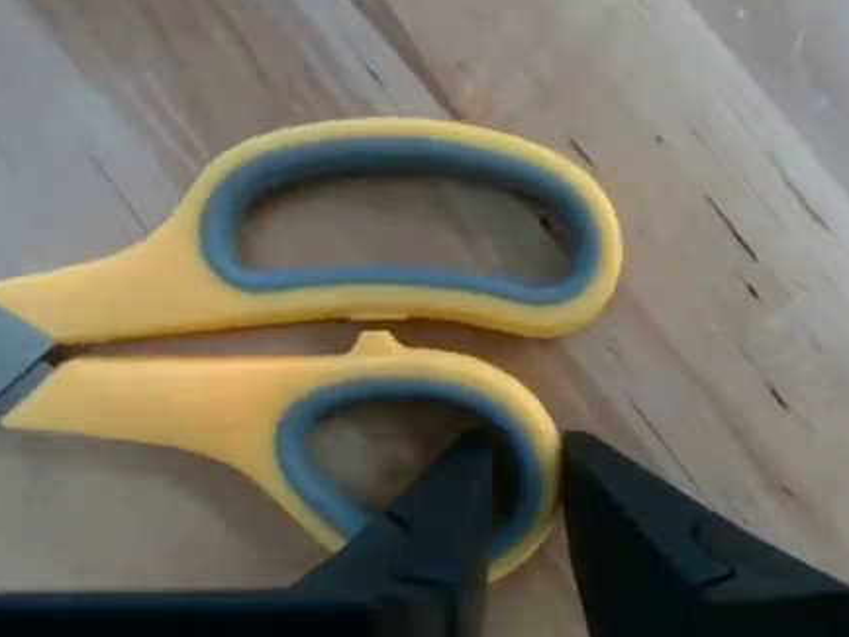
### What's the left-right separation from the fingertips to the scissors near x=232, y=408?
0.05 m left

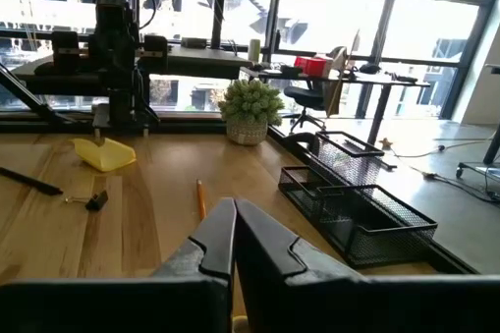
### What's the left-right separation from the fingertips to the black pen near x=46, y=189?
0.25 m left

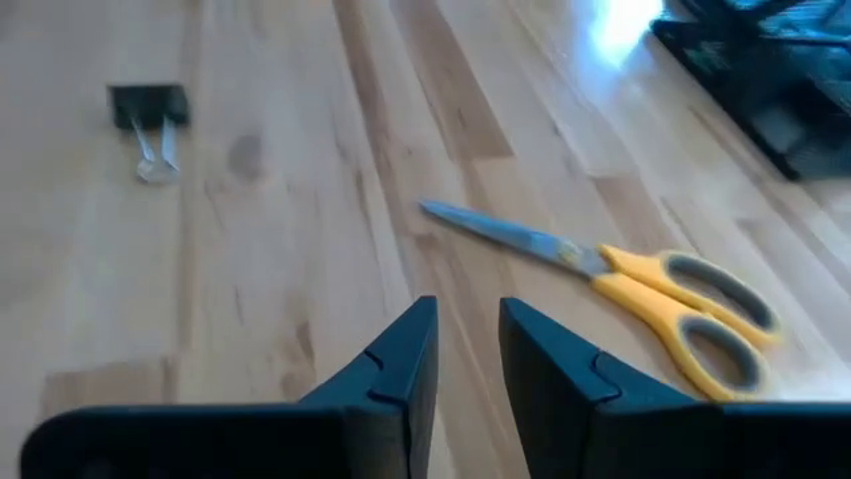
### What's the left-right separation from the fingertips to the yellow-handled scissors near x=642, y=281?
0.10 m right

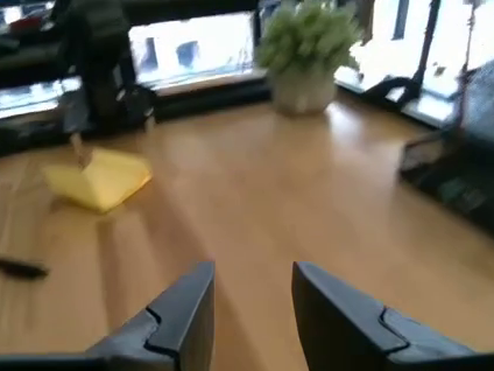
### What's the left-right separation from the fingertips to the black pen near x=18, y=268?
0.18 m left

